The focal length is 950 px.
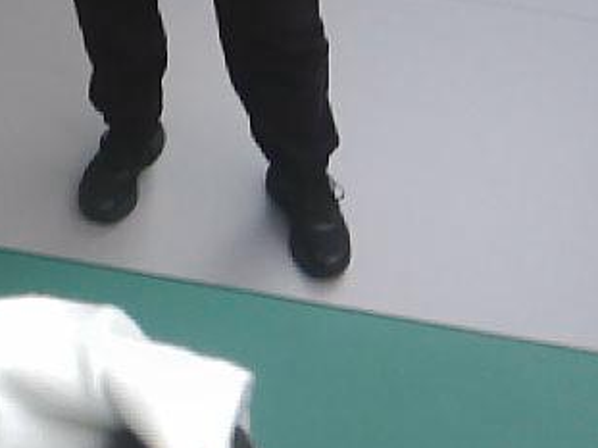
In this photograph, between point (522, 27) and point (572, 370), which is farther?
point (522, 27)

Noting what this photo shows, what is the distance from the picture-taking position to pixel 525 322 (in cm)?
118.5

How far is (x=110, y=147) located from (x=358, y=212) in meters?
0.335

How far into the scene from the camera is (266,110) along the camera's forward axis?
104.7cm

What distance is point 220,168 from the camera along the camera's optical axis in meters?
1.300

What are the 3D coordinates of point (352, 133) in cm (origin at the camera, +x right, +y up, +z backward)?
(7.4, 12.7, -136.4)

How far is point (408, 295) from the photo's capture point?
1.190 meters

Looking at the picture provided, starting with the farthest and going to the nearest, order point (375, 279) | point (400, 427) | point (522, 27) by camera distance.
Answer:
point (522, 27)
point (375, 279)
point (400, 427)

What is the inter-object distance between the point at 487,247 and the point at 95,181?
509mm

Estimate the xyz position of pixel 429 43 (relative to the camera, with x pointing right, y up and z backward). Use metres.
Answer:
(0.198, 0.279, -1.520)

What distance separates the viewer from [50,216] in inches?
47.93

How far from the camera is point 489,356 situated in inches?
25.27

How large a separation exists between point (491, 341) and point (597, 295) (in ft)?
2.044

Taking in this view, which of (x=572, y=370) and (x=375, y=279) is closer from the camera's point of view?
(x=572, y=370)

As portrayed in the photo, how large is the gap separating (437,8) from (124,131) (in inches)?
24.99

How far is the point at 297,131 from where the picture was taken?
3.527ft

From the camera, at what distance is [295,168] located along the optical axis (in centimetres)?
113.3

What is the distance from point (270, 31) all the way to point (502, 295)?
1.528 ft

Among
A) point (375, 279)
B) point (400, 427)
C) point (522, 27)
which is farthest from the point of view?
point (522, 27)

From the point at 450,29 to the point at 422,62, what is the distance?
0.329 feet

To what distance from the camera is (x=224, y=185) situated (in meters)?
1.280

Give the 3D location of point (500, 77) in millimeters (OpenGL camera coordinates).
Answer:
(297, 218, -1484)

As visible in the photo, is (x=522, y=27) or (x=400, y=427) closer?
(x=400, y=427)
